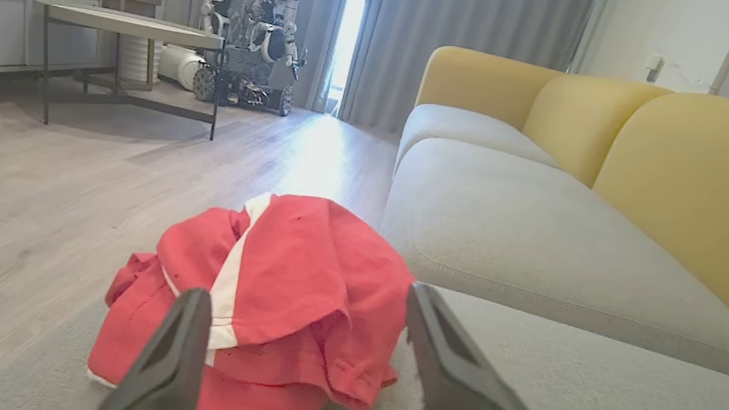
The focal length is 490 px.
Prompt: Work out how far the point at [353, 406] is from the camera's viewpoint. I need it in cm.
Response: 27.1 cm

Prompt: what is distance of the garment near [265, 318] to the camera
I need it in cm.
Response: 25.7 cm

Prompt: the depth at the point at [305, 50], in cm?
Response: 383.6 cm

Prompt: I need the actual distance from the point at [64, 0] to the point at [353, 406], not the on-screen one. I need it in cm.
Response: 257.5 cm

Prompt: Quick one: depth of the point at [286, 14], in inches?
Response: 132.9 in

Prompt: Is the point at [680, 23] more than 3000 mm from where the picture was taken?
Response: No

